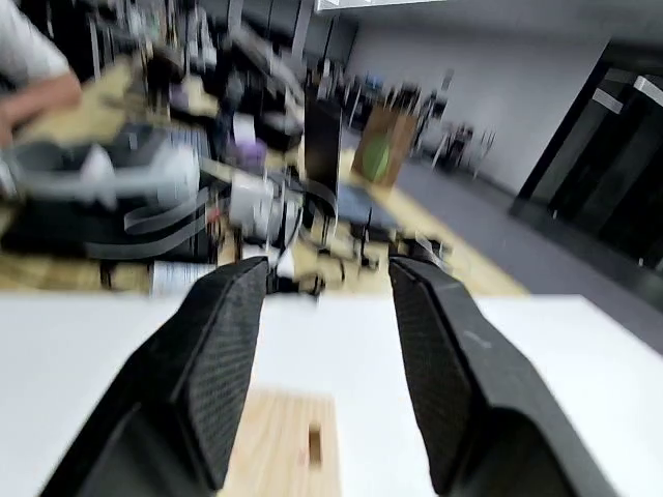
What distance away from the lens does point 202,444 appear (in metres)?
0.057

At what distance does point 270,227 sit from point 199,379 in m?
0.557

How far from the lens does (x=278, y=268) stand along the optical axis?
1.940 ft

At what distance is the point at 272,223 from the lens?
1.976ft

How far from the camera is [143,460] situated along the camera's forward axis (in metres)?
0.050

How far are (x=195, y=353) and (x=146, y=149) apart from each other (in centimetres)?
63.8

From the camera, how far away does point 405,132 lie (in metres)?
1.213

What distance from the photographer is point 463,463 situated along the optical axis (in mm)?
57

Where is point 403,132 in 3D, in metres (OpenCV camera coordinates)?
(0.284, -0.478, 1.206)

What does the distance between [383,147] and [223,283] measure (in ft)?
4.088

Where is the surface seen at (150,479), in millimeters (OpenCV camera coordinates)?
(-29, 37, 52)

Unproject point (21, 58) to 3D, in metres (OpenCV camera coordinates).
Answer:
(-0.776, -0.498, 0.762)

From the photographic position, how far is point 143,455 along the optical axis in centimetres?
5.0

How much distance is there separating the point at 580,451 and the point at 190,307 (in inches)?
2.75

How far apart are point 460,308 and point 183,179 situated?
61.4cm

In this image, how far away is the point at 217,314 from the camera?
0.064 meters

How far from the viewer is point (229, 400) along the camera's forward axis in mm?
68
